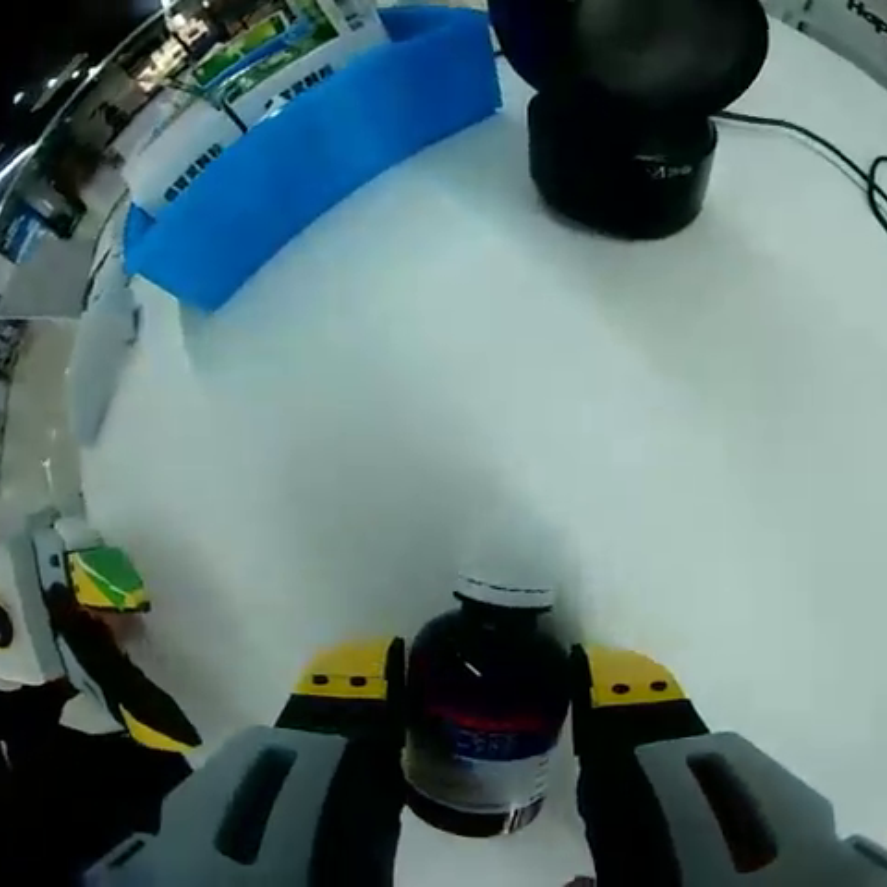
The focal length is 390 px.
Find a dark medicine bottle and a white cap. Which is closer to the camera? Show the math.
Dark medicine bottle: at (488, 673), depth ≈ 8.3 cm
White cap: at (512, 553), depth ≈ 12.9 cm
Compare the depths: 8.3 < 12.9
Closer to the camera: dark medicine bottle
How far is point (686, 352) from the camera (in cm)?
13.2
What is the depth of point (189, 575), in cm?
14.8
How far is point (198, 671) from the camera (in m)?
0.139
